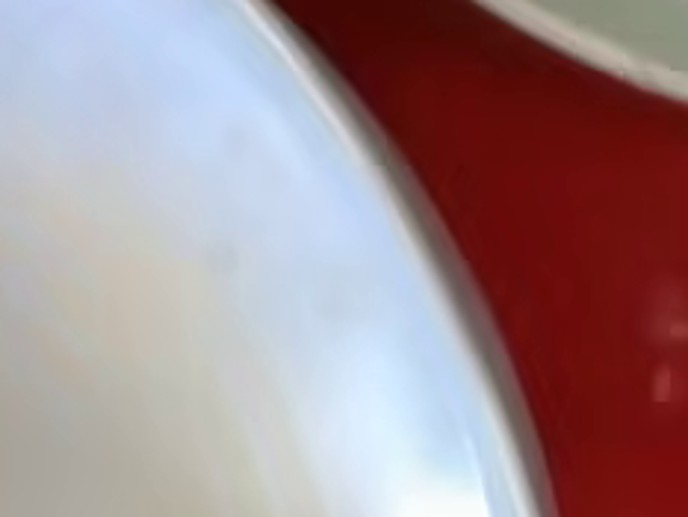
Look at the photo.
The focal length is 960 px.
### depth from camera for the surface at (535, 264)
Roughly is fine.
11 cm.

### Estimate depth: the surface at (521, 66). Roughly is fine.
11 cm.

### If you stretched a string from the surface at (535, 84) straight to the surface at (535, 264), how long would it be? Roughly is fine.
2 cm.

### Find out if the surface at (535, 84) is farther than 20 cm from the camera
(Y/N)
N.

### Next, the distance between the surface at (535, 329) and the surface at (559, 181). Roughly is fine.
2 cm.

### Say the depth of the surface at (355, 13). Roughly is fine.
12 cm.

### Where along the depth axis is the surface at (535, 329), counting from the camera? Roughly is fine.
11 cm.

